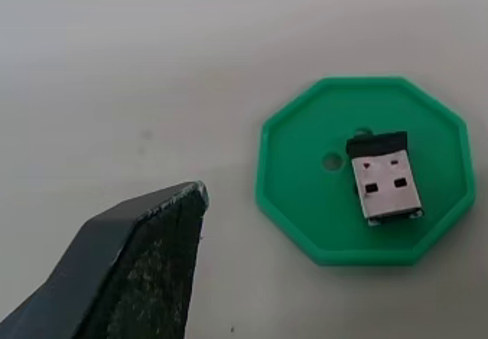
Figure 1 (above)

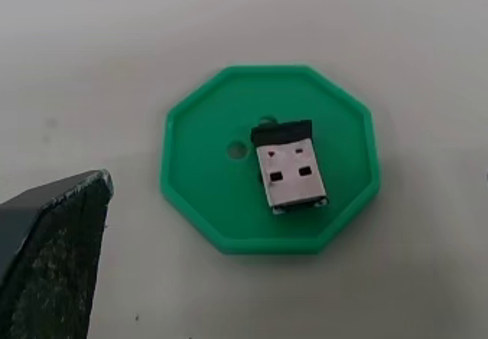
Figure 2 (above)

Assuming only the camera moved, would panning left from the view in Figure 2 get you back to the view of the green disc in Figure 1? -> yes
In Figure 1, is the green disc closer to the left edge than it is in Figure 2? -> no
